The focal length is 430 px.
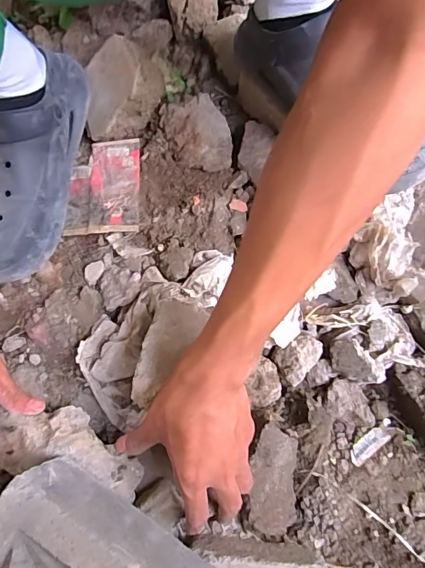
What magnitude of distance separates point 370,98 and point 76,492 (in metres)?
0.315

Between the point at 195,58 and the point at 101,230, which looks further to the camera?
the point at 195,58

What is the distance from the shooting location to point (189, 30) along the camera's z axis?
1.726ft

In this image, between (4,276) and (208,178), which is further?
(208,178)

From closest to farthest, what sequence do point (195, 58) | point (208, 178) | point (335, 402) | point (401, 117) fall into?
1. point (401, 117)
2. point (335, 402)
3. point (208, 178)
4. point (195, 58)

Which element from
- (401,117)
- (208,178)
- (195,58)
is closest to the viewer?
(401,117)

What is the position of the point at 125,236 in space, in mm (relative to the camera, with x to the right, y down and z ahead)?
(-95, -52, 472)

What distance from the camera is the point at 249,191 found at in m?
0.490

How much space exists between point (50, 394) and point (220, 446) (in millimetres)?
203

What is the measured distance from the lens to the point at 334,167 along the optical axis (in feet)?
0.754

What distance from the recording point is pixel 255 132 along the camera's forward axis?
487 millimetres

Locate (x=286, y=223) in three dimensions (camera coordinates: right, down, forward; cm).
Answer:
(4.3, -3.5, 25.2)

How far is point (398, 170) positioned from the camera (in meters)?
0.228

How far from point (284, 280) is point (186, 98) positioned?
33.7cm

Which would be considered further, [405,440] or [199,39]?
[199,39]

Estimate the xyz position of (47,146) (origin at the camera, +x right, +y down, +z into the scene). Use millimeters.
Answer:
(-166, -137, 434)

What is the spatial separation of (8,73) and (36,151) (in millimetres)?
70

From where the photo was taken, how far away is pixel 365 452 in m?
0.422

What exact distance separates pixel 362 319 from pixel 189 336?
0.203 meters

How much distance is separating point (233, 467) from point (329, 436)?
0.137m

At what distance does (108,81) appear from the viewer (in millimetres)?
480

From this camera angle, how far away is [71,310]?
454 millimetres

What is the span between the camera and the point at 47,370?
44.7cm
